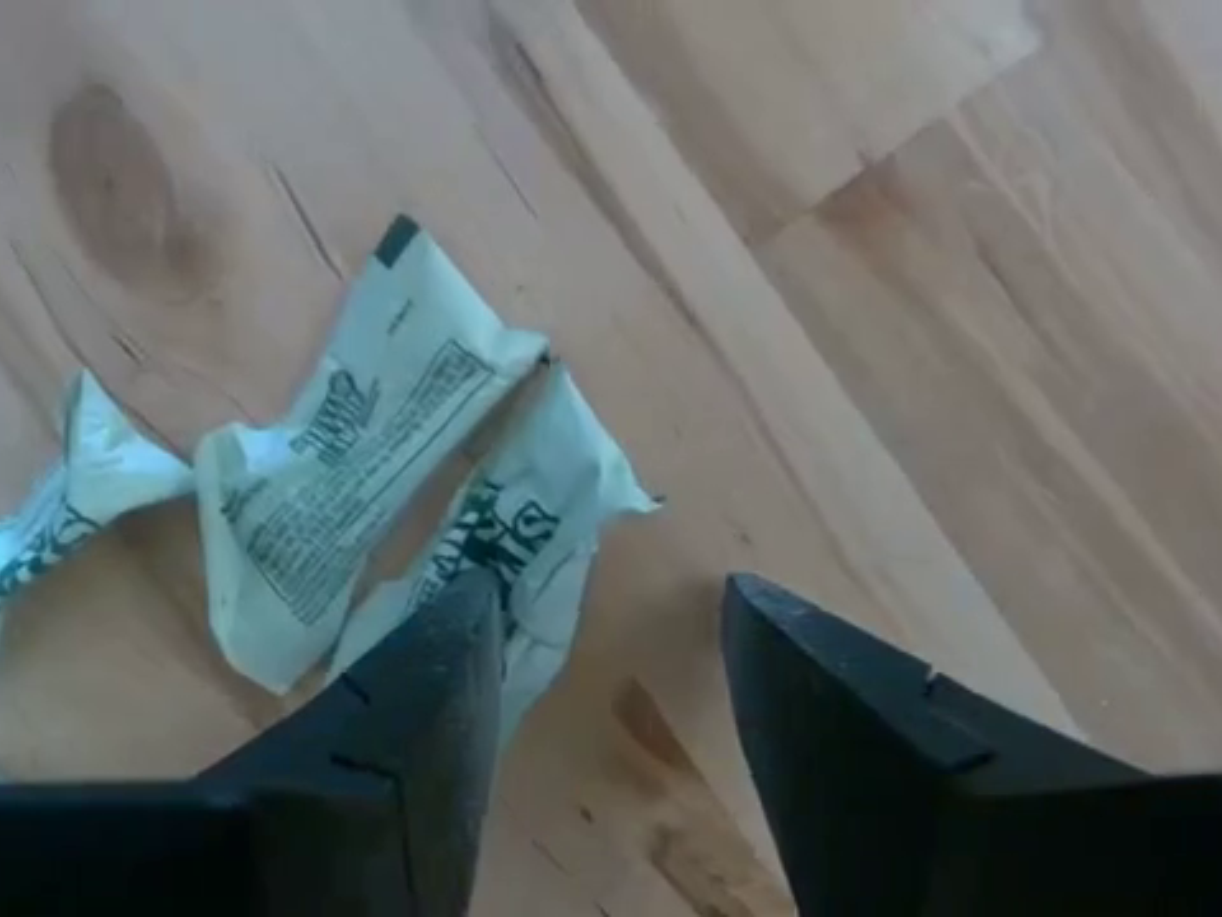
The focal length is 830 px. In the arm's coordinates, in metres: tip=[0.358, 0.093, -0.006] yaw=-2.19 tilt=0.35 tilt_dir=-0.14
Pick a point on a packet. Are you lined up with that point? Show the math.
Packet: at (535, 510)
Spot straight below the gripper: (627, 594)
Offset right in the image ≈ -0.012 m
Offset up in the image ≈ 0.012 m
Image right, in the arm's axes = (cos(yaw), sin(yaw)) = (cos(-2.19), sin(-2.19)) = (-0.580, -0.814)
Image up, in the arm's axes = (-sin(yaw), cos(yaw)) = (0.814, -0.580)
Move = offset right · image right + offset up · image up = -0.012 · (-0.580, -0.814) + 0.012 · (0.814, -0.580) = (0.017, 0.003) m
Goal = tip + move = (0.358, 0.093) + (0.017, 0.003) = (0.375, 0.096) m
Distance to move = √(0.017² + 0.003²) = 0.017 m
Lined up (within 0.02 m)? 0.017 < 0.02, so yes
